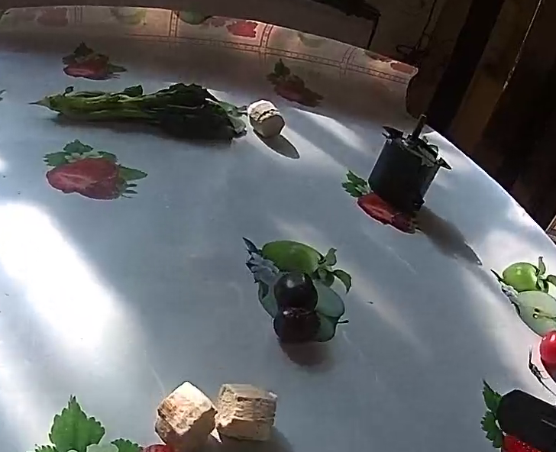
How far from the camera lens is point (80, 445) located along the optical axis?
0.166 m

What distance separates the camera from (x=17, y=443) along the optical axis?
6.11 inches

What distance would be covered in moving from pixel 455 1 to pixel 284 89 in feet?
3.500

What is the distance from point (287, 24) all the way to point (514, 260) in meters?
1.042

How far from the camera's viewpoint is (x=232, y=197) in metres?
0.361

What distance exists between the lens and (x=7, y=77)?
449mm

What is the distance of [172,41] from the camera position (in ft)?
1.898

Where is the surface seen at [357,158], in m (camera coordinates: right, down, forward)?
(0.089, -0.077, 0.516)

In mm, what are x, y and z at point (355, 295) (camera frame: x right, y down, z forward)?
(53, 45, 315)

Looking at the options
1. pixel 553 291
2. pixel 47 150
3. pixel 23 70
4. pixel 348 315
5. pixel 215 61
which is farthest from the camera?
pixel 215 61

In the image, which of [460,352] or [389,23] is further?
[389,23]

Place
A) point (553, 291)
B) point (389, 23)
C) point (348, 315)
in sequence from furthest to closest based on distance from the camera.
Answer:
point (389, 23) → point (553, 291) → point (348, 315)

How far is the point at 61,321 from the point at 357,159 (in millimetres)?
379

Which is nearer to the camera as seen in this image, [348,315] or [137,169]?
[348,315]

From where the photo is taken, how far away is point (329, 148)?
0.511 m

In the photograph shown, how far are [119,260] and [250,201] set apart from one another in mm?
128

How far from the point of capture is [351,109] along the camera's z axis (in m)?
0.663

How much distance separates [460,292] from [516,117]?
1.149m

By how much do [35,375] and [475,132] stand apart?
4.536ft

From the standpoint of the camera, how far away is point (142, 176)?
34.5 cm

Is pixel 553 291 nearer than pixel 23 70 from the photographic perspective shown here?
Yes

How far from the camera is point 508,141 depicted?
1331 millimetres

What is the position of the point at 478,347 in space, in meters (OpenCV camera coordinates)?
(0.154, 0.080, 0.323)
